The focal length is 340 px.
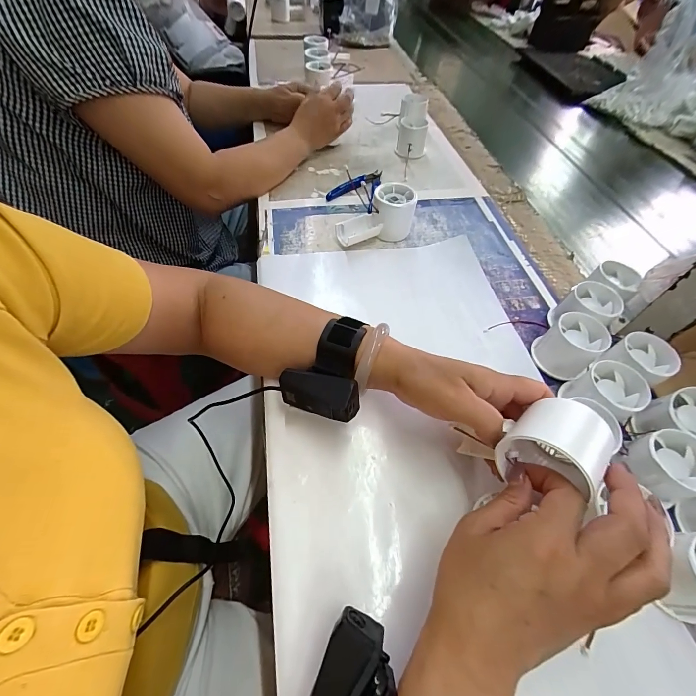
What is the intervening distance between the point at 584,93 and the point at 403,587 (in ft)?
3.802

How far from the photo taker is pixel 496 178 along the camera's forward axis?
1.945ft

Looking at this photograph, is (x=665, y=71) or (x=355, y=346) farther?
(x=665, y=71)

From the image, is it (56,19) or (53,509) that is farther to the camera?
(56,19)

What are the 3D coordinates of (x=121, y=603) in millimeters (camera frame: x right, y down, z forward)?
(-127, 143, 189)

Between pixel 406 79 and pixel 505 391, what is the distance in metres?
0.896

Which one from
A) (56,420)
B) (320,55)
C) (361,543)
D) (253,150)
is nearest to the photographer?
(56,420)

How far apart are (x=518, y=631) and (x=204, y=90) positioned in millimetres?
892

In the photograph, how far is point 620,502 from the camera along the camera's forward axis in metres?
0.196

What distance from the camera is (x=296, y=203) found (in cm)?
51.8

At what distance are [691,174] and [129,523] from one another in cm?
105.8

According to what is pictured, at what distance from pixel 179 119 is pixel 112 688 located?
1.760ft

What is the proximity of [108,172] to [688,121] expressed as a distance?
114.4cm

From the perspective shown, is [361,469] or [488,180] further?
[488,180]

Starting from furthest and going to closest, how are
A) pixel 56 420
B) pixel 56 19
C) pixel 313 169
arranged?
pixel 313 169 → pixel 56 19 → pixel 56 420

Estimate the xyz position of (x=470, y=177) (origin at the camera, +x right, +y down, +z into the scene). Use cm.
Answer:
(21.2, -29.6, 58.4)

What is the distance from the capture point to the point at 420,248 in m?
0.473

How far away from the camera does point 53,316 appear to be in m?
0.209

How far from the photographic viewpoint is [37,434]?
0.186m

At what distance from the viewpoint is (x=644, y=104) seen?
31.92 inches

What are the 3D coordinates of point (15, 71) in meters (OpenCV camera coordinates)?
(-0.357, -0.296, 0.360)

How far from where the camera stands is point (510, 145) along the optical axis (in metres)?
1.399

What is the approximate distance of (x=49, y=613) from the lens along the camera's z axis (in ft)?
0.532
